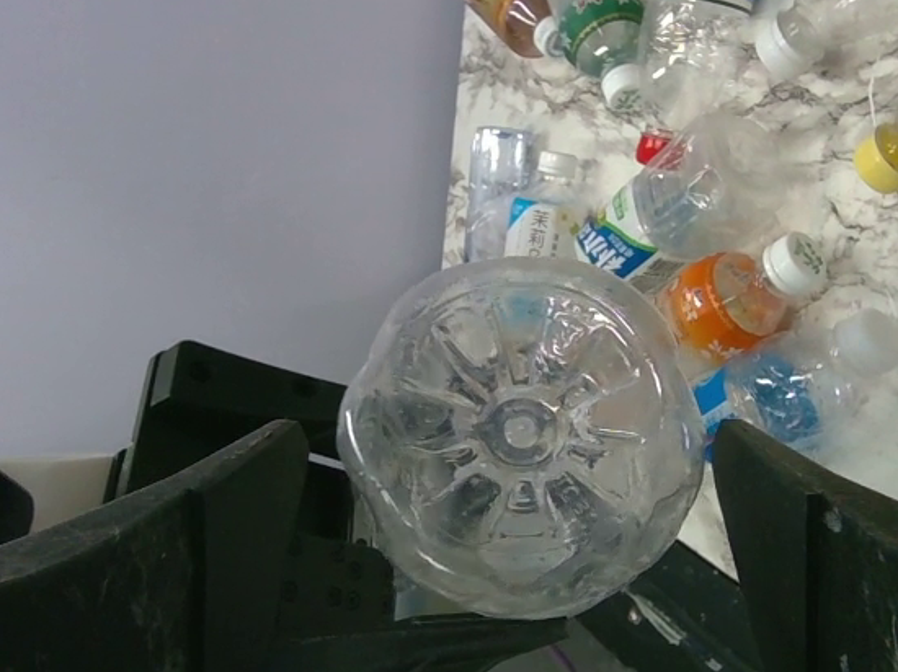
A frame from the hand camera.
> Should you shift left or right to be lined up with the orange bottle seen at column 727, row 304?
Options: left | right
right
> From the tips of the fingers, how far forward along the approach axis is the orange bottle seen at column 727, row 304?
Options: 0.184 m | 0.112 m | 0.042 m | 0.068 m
0.184 m
